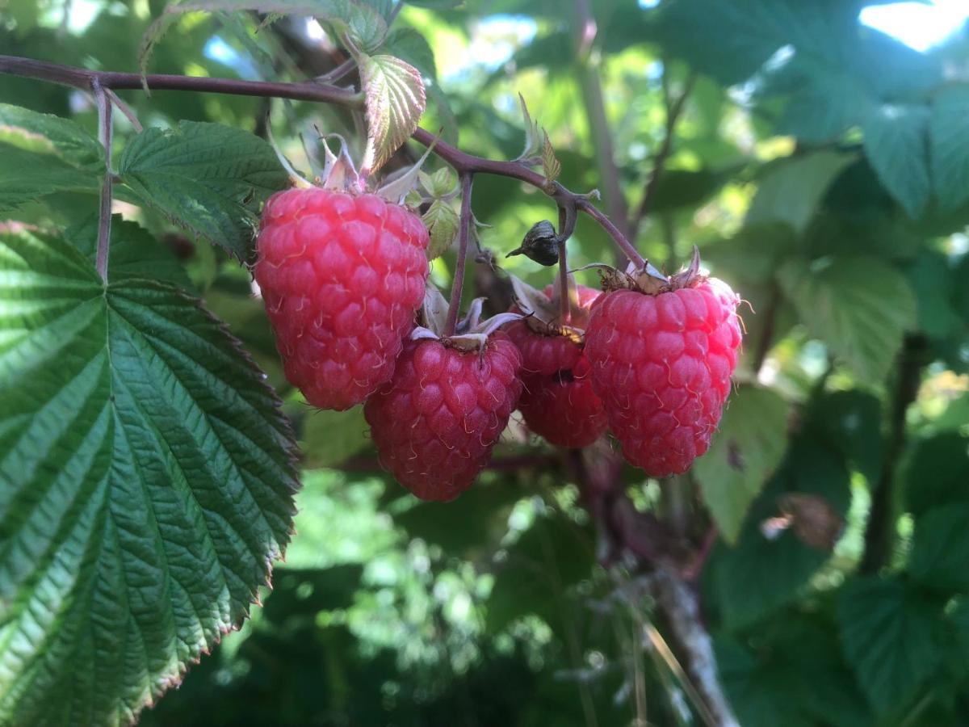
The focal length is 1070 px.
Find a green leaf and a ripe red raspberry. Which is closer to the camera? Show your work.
Green leaf: pixel (780, 551), depth ≈ 21.7 cm
Ripe red raspberry: pixel (339, 289), depth ≈ 11.2 cm
Depths: 11.2 < 21.7
Answer: ripe red raspberry
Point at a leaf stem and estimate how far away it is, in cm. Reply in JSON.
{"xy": [108, 178], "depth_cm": 11.5}
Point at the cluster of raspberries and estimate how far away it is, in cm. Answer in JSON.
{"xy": [522, 367], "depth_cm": 13.1}
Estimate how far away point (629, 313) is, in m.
0.12
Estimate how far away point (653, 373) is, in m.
0.12
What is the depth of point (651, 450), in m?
0.12
